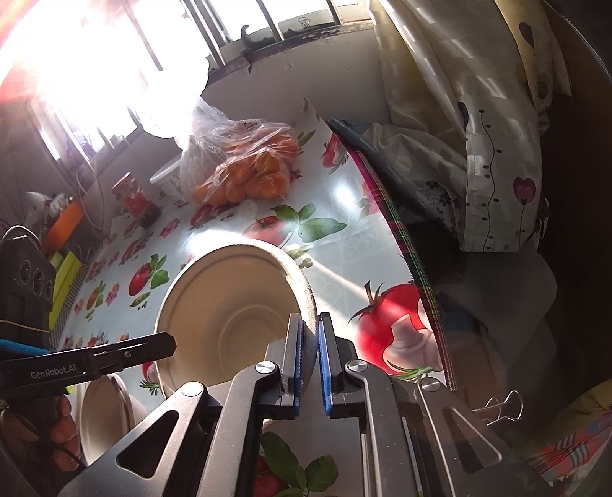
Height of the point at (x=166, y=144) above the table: 0.122 metres
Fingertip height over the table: 0.044 metres
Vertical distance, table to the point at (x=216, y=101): 0.148 metres
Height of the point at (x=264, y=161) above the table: 0.050 metres
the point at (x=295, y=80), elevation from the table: 0.116 metres
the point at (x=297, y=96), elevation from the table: 0.075 metres
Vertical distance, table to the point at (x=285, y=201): 0.000 metres
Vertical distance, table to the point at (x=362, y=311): 0.000 metres
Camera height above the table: 0.159 metres
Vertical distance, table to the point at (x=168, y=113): 0.175 metres
